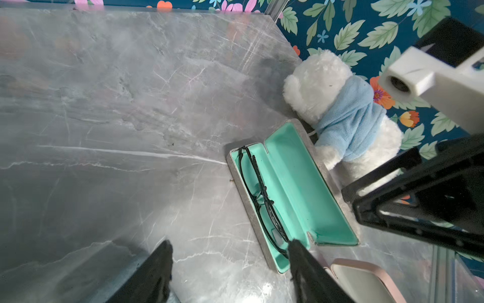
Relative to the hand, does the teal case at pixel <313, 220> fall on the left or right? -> For the teal case at pixel <313, 220>, it's right.
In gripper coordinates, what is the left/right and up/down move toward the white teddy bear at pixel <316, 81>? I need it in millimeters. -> Move 135 millimeters right and 58 millimeters up.
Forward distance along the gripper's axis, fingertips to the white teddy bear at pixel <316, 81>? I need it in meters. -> Around 0.241 meters forward.
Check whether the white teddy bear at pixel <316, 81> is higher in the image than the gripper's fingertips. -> Yes.
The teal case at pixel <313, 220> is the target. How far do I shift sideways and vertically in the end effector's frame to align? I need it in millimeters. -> Shift 108 millimeters right and 100 millimeters down.
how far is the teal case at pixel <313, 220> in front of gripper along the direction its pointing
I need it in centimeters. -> It's 10.9 centimeters.
